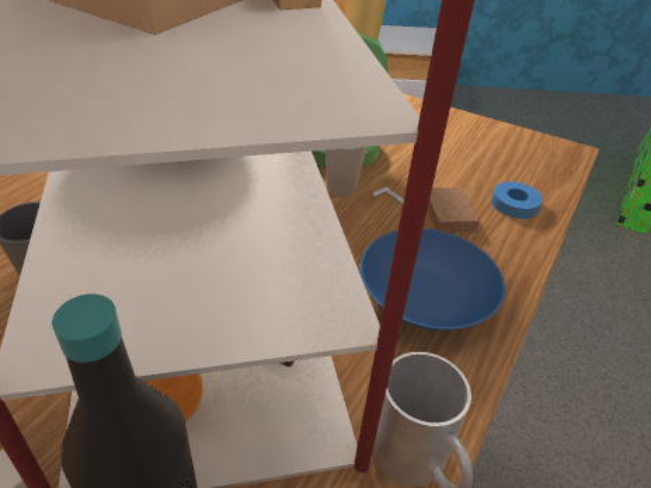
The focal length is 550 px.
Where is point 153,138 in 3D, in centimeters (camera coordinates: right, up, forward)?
(-8.9, 5.5, 27.8)

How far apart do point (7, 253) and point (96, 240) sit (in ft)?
0.686

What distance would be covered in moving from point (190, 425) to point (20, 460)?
0.174m

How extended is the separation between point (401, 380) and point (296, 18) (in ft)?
1.105

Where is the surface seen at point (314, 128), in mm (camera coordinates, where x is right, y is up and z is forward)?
(-6, 62, 294)

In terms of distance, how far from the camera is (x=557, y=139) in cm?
103.4

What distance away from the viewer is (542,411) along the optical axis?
1.644 m

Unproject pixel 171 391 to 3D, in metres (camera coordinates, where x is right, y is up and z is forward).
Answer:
(-0.141, -0.136, 0.502)

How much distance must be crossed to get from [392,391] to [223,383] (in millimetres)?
178

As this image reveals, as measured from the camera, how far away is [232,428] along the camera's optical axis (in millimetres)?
547

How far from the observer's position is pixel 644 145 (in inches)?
100.81

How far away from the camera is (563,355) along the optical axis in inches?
71.04

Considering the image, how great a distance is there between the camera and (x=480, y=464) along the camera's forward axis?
4.941 ft

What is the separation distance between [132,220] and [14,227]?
245mm

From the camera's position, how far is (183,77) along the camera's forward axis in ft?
1.091

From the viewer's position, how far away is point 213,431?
543 mm

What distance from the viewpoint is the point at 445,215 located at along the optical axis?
806 millimetres
